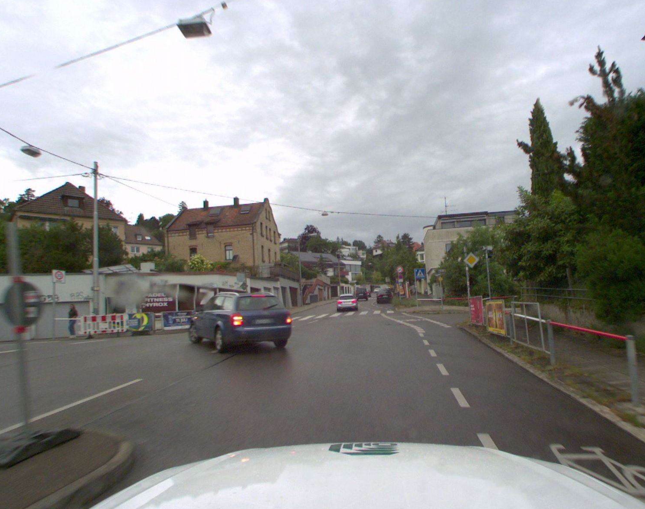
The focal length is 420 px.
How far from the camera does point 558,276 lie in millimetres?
11866

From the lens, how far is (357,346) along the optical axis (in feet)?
35.2

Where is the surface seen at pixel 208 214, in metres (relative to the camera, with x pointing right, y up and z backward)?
(-15.07, 5.16, -58.38)

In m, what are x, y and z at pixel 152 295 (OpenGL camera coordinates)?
(-10.24, -2.54, -26.52)

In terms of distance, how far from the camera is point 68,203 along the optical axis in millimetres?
46501

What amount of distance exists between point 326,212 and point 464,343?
18.8 metres

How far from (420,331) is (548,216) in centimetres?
543

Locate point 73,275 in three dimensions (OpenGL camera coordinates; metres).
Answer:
(-13.69, -1.24, -24.52)

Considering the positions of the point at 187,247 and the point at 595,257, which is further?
the point at 187,247

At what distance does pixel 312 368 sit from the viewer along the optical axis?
7882 millimetres

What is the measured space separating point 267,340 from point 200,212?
173 ft

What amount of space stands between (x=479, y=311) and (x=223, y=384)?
9257 millimetres

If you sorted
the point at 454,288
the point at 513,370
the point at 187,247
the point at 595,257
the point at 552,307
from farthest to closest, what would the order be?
the point at 187,247 > the point at 454,288 > the point at 552,307 > the point at 595,257 > the point at 513,370

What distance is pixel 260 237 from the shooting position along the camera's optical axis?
2151 inches

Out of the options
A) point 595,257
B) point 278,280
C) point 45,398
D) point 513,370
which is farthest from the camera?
point 278,280

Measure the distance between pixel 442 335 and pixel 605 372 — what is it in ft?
21.8

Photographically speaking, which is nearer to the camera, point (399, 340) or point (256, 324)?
point (256, 324)

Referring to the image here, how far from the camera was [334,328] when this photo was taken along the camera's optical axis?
52.9 ft

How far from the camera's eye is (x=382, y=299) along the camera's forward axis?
45656mm

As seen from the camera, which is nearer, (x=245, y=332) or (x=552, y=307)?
(x=245, y=332)

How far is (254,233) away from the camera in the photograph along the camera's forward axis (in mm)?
53535

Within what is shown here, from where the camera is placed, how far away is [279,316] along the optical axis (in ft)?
32.3

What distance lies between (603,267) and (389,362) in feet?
14.8
